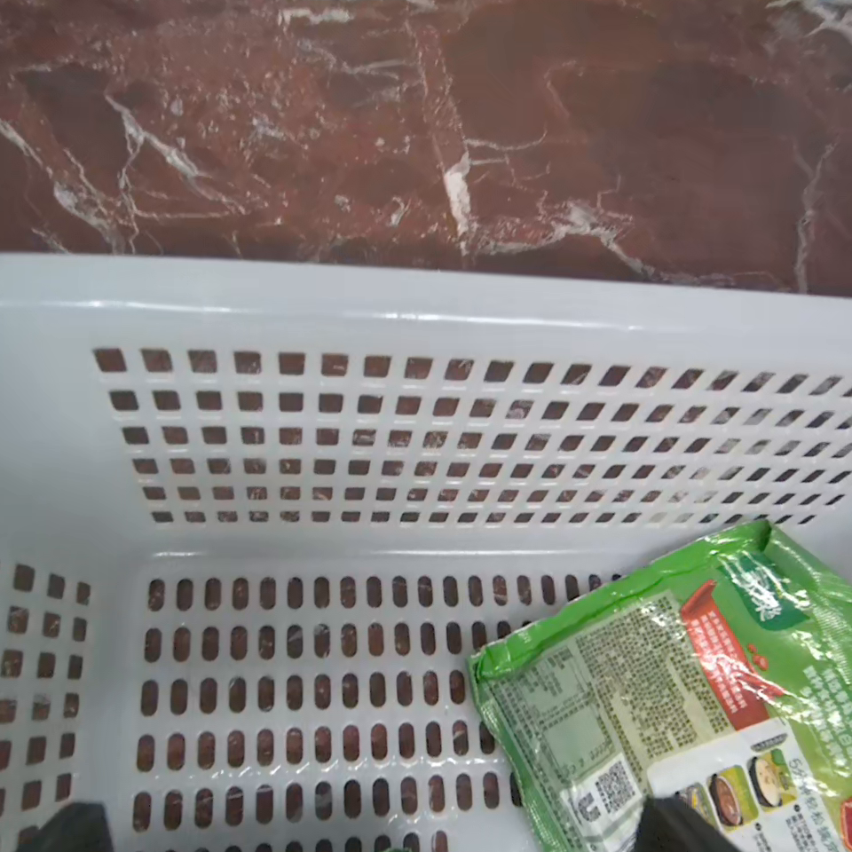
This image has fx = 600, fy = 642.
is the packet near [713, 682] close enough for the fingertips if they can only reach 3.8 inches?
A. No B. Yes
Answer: A.
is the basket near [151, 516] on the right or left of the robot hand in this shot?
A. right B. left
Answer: B.
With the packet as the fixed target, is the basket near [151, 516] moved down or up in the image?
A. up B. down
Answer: B.
